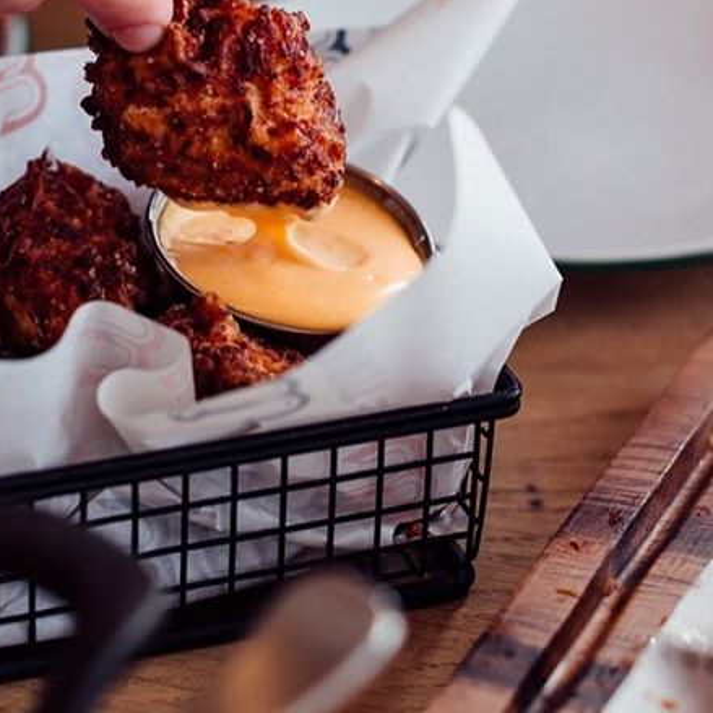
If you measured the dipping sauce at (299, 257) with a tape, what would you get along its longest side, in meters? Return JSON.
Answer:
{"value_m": 0.055}
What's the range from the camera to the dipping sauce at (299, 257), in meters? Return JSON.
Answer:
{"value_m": 0.527}
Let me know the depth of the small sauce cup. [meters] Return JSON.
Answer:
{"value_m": 0.507}
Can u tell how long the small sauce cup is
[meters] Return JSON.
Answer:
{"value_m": 0.057}
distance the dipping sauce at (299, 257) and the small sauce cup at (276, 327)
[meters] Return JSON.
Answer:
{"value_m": 0.024}
